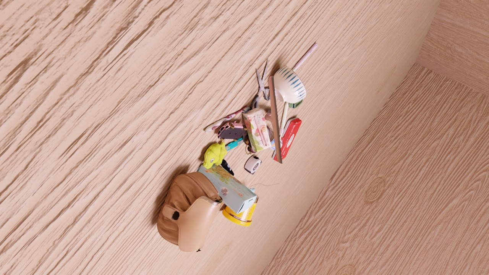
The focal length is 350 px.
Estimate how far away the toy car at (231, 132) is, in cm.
100.0
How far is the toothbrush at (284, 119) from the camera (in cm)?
132.7
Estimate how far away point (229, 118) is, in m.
0.964
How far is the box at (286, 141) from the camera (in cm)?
145.2
